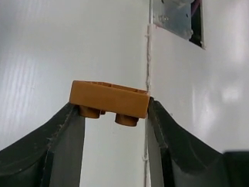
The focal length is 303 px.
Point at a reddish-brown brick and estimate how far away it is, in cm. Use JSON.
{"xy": [109, 99], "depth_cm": 12.1}
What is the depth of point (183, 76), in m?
0.45
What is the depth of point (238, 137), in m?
0.53
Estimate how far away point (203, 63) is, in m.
0.50
